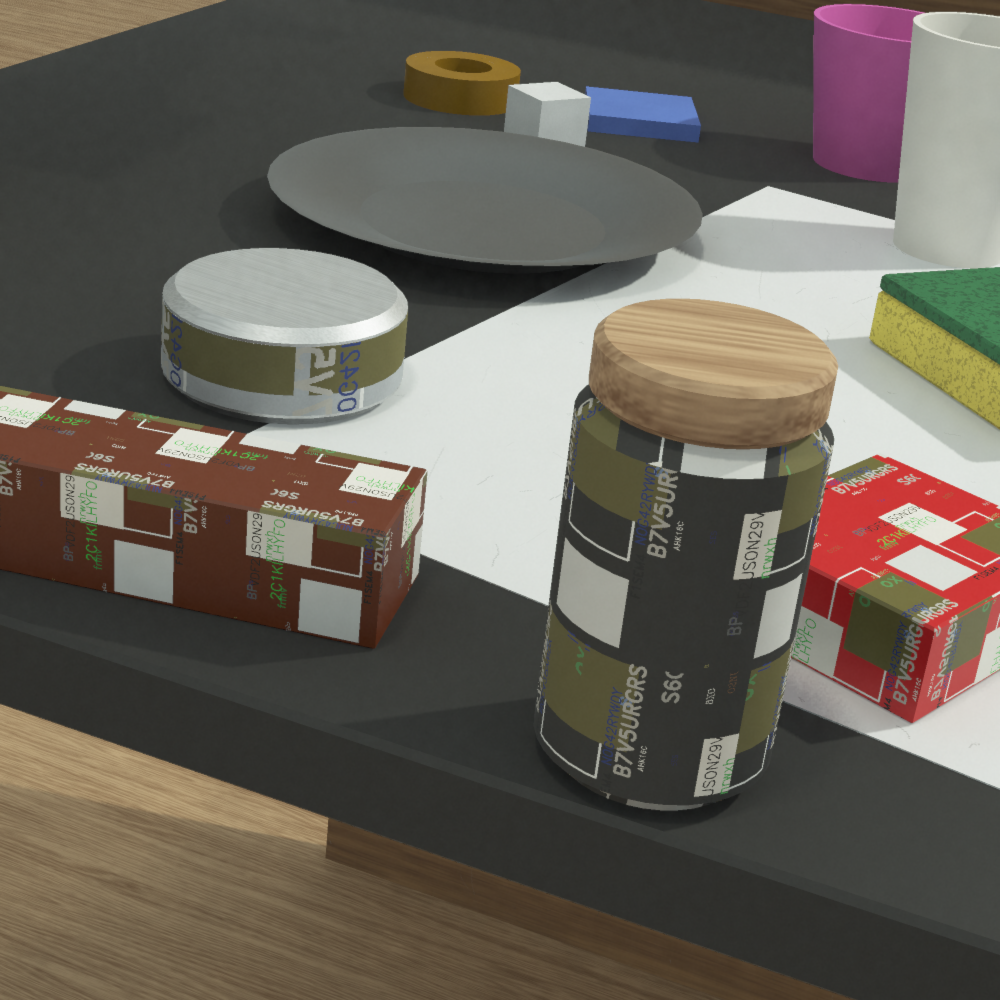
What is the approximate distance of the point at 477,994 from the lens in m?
1.657

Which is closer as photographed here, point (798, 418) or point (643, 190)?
point (798, 418)

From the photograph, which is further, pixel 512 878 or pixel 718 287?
pixel 718 287

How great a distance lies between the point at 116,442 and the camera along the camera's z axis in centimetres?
51.4

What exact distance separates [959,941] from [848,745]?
74mm

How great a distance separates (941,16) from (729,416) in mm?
516

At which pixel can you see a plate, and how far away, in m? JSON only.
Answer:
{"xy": [484, 198], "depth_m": 0.849}

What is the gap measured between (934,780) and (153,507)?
0.714ft

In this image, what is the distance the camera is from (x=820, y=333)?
2.450 feet

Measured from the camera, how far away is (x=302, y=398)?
61.1cm

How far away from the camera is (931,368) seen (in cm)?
70.6

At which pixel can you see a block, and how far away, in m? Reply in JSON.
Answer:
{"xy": [547, 112], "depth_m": 0.919}

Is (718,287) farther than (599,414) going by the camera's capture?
Yes

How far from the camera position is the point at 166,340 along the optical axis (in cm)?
62.7

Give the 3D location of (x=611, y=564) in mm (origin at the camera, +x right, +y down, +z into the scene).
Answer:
(25, 15, 416)

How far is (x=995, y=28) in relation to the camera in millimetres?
848

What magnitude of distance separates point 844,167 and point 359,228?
309 mm

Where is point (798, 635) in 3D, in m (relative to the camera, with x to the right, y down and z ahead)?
(0.083, 0.038, 0.510)

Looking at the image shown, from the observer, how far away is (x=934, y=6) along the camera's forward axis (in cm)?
127.4
